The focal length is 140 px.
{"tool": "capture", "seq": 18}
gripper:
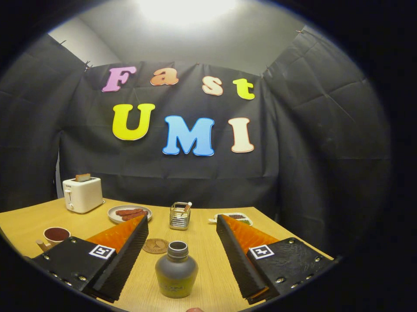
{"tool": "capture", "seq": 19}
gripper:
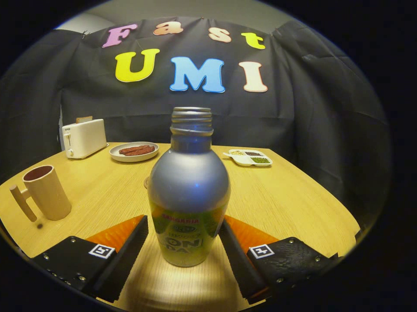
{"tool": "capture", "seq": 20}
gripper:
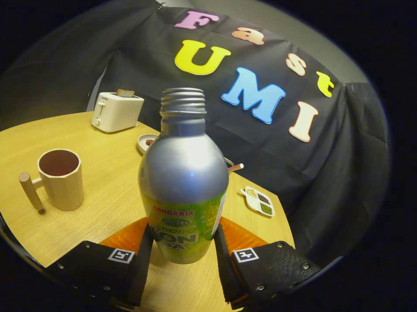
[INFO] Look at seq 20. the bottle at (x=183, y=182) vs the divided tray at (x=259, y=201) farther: the divided tray
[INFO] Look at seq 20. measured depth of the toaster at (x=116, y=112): 453 mm
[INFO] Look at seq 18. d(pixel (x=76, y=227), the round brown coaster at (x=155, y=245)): 340 mm
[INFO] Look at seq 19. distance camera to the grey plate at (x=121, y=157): 404 mm
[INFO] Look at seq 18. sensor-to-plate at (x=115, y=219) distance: 406 mm
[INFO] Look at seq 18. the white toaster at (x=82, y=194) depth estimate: 434 mm
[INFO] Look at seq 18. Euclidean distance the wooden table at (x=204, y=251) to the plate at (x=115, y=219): 359 mm
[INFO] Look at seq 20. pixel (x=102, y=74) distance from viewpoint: 736 mm
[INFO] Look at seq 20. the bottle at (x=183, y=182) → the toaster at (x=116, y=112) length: 558 mm
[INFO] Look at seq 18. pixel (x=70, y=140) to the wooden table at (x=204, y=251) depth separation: 451 mm
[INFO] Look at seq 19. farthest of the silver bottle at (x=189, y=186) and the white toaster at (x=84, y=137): the white toaster
